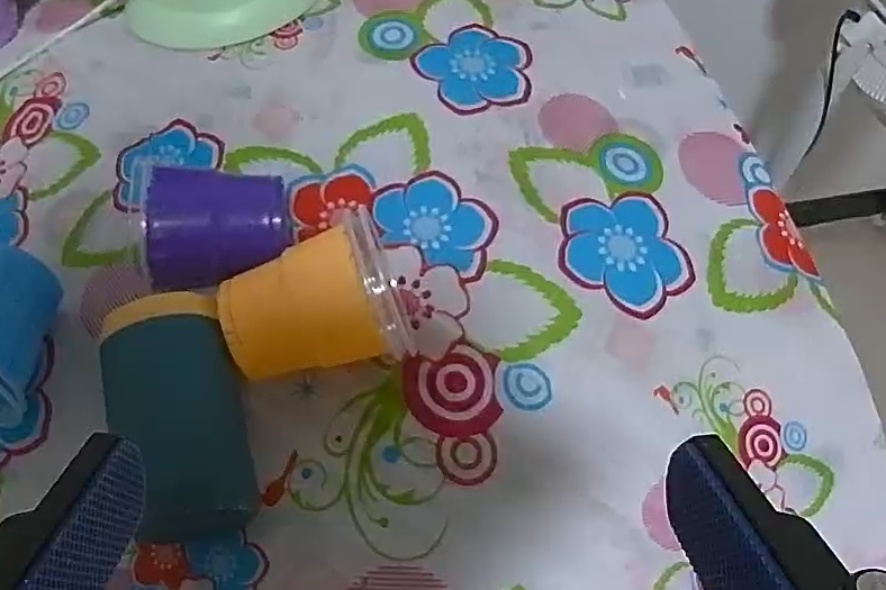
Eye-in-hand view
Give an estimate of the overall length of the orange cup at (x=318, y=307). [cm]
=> roughly 8.2 cm
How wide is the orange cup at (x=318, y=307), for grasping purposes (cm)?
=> roughly 5.7 cm
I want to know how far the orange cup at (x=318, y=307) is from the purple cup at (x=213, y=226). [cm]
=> roughly 7.7 cm
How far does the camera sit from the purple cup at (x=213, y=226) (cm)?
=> roughly 34.0 cm
